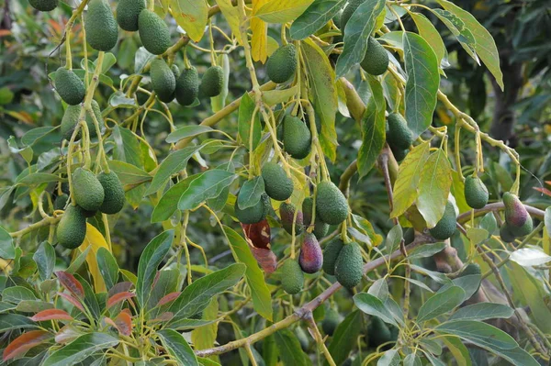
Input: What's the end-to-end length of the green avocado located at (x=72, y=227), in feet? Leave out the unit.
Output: 0.3
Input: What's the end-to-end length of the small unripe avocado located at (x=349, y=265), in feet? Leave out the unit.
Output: 0.3
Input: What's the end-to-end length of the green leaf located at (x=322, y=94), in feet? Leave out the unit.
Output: 0.9
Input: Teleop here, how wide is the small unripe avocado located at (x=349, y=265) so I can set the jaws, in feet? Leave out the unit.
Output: 0.2
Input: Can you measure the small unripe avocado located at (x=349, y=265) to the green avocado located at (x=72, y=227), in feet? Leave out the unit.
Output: 1.8
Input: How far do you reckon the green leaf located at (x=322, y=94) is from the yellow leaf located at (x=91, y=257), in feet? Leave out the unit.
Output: 2.1
